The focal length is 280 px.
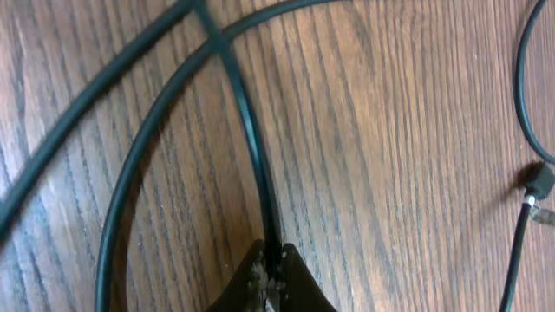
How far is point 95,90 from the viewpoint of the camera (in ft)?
0.287

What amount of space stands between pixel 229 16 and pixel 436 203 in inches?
5.13

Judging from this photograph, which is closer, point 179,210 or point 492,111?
point 179,210

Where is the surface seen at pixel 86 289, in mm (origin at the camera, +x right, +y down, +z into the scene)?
(-62, 43, 90)

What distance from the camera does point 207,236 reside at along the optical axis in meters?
0.103

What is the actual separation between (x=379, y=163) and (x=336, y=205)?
0.095 feet

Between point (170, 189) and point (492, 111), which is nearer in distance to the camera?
point (170, 189)

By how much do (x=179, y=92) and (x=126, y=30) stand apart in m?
0.025

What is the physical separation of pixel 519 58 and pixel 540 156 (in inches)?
2.42

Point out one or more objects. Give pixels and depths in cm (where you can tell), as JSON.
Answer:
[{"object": "small plug", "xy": [540, 180], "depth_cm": 15.7}, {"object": "cable", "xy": [251, 148]}]

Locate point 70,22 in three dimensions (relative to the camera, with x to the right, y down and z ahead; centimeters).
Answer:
(-6.4, -4.1, 8.6)

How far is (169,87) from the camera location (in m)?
0.095

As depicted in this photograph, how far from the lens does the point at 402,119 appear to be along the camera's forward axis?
0.133 metres

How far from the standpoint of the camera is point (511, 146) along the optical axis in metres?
0.161

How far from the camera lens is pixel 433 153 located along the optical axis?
0.463ft

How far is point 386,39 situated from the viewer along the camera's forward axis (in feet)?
0.419

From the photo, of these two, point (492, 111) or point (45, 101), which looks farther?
point (492, 111)

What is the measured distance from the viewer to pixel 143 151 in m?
0.093
